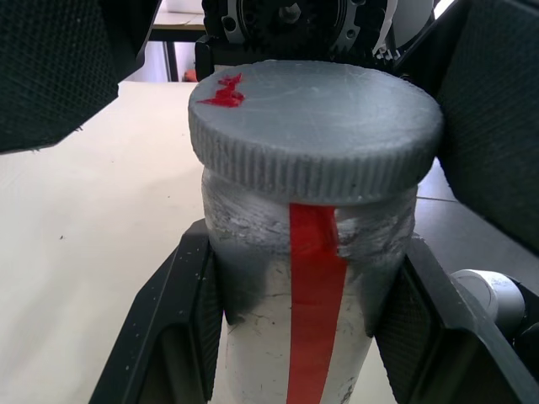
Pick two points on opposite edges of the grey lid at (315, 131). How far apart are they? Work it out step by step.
True span ≈ 4.4 cm
Edge pixels: (189, 119), (437, 144)
Apparent span = √((437 − 189)² + (144 − 119)²) = 249 px
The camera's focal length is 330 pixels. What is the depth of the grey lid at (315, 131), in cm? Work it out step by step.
Depth = focal length × true span / apparent span = 330 × 4.4 / 249 = 5.8 cm
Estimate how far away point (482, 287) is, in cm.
34.8
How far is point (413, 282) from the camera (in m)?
0.067
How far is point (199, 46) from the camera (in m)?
0.120
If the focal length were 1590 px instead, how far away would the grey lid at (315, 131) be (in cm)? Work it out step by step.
Depth = focal length × true span / apparent span = 1590 × 4.4 / 249 = 28.1 cm
